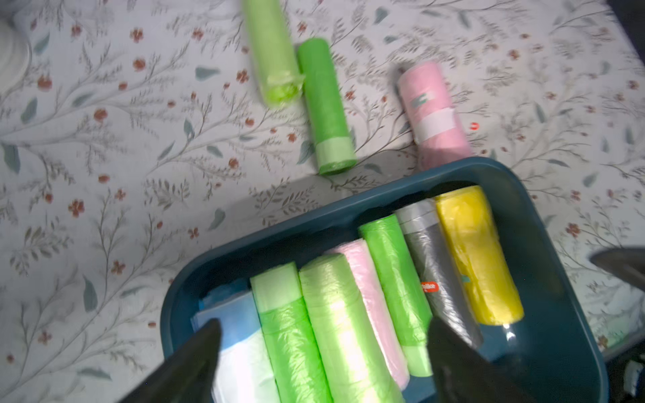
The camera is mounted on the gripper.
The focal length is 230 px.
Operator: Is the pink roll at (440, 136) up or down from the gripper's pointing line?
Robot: up
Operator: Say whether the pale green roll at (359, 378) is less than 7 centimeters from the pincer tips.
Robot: no
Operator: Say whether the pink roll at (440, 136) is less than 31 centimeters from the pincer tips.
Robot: yes
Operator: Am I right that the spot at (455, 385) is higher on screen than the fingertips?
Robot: no
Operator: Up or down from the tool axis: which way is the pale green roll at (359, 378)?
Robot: down
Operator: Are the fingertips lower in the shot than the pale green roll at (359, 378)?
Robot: no
